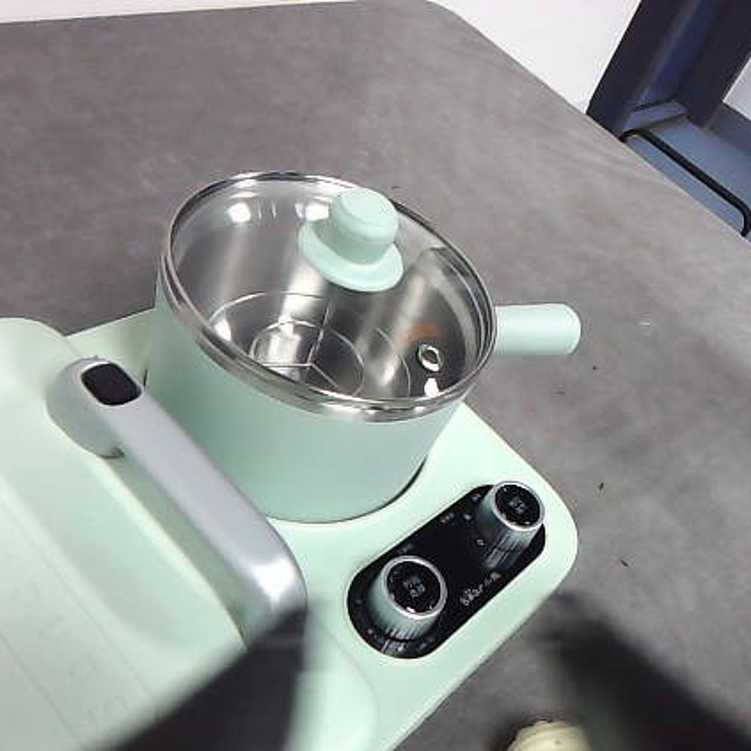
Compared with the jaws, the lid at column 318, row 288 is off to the left.
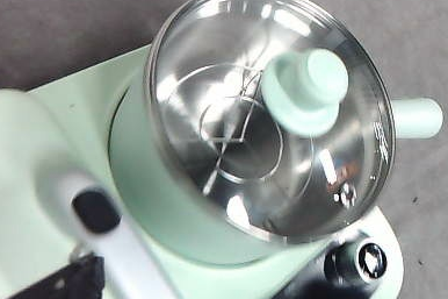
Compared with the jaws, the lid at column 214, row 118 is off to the left.
